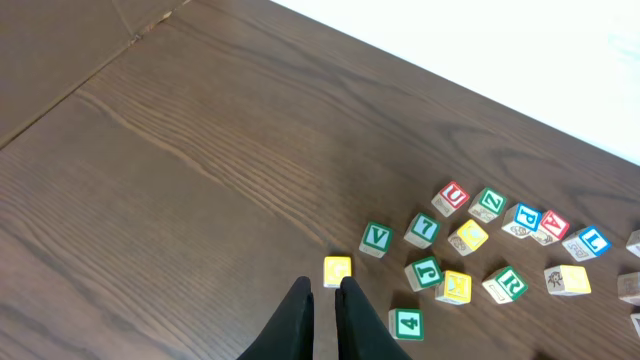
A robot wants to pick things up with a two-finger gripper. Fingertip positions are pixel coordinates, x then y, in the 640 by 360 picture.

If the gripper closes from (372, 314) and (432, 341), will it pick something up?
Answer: Yes

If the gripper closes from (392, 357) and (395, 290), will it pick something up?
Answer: Yes

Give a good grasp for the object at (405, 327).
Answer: [[379, 322], [425, 326]]

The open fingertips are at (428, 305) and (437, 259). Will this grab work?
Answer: Yes

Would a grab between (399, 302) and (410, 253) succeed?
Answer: No

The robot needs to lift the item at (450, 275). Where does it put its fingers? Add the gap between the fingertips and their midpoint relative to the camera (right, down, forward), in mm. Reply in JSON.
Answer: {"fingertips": [[400, 293], [473, 294]], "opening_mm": 89, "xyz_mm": [137, 135, 385]}

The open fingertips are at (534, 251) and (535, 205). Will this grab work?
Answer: Yes

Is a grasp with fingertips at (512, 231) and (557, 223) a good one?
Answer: No

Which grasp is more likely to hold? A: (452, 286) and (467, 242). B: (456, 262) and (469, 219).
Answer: B

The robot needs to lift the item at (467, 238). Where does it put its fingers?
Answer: [[454, 260], [466, 218]]

